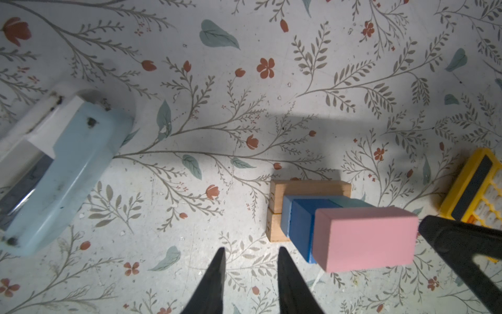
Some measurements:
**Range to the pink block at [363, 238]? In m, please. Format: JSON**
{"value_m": 0.100}

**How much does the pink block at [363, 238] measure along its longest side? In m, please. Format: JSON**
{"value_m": 0.063}

